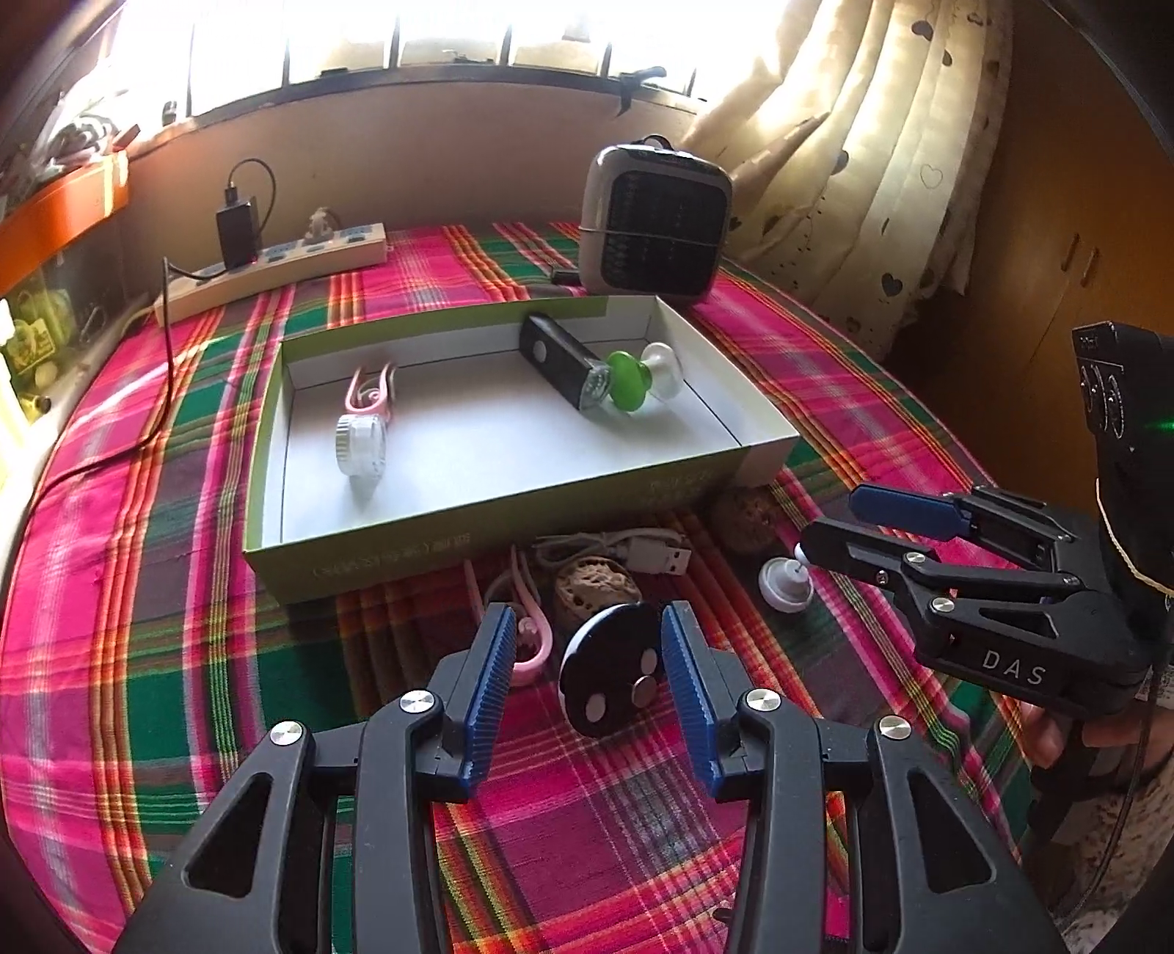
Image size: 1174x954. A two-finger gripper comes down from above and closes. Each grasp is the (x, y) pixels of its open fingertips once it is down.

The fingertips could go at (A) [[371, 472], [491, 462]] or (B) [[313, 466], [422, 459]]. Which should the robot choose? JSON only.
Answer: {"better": "B", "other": "finger_hits_object"}

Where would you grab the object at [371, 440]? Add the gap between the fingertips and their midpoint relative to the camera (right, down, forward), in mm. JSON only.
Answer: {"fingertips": [[325, 465], [409, 459]], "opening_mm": 41, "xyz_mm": [-100, -16, 187]}

